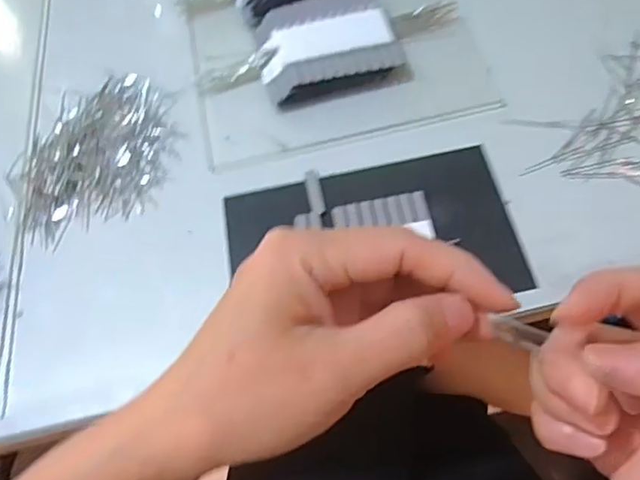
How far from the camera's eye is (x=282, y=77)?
0.41 meters

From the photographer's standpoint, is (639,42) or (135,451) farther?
(639,42)

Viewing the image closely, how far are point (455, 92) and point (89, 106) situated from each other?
0.852 ft

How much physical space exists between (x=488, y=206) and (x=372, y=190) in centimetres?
7.3

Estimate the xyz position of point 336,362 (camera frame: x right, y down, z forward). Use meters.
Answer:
(0.006, 0.038, 0.186)

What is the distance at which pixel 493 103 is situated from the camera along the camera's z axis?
399 millimetres

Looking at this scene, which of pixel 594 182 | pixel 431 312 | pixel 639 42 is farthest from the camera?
pixel 639 42

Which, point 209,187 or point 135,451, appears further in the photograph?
point 209,187

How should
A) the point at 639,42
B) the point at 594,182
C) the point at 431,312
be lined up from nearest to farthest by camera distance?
the point at 431,312, the point at 594,182, the point at 639,42

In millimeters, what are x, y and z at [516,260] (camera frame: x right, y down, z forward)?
(116, 11, 340)

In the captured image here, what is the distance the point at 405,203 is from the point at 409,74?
0.354 ft

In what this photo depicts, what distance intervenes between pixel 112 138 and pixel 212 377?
270 millimetres

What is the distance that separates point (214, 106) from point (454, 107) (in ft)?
0.55

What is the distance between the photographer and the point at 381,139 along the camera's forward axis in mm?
392

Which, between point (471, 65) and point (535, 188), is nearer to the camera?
point (535, 188)

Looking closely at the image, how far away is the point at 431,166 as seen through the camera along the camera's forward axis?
1.235ft

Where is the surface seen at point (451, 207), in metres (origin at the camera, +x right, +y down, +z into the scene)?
(0.082, -0.020, 0.360)

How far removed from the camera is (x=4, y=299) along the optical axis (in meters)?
0.36

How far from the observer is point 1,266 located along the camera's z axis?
371 millimetres

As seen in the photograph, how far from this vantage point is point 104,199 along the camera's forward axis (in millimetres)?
392

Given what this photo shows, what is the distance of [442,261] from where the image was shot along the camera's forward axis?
7.98 inches

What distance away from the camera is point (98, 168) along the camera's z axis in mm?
401

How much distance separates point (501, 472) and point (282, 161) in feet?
0.99
